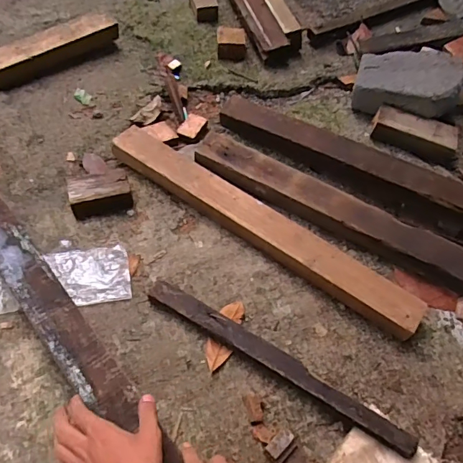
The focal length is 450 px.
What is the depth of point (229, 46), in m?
0.976
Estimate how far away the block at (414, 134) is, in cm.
87.2
